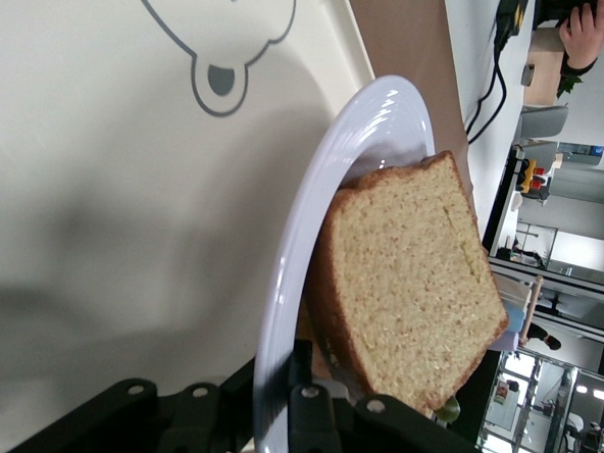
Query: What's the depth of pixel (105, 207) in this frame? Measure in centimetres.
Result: Roughly 14.6 cm.
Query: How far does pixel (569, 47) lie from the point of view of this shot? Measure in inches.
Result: Roughly 43.2 in.
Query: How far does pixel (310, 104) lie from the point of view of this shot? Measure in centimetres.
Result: Roughly 24.4 cm.
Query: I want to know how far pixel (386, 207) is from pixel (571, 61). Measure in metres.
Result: Roughly 1.287 m.
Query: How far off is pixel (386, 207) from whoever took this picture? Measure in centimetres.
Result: Roughly 19.1 cm.
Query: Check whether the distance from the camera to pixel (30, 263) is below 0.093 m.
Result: No.
